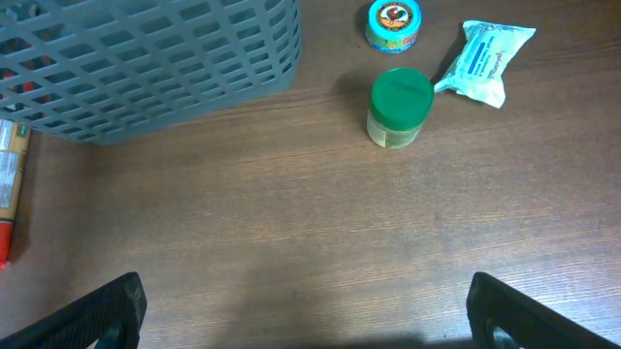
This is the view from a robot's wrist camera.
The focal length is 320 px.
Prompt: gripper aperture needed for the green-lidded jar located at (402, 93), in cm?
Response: About 6.2 centimeters.

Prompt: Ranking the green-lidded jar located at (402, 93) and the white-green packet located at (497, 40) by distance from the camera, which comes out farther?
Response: The white-green packet.

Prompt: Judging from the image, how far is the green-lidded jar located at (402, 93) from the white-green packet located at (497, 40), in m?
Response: About 0.177 meters.

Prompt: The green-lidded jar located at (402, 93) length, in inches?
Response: About 3.7 inches.

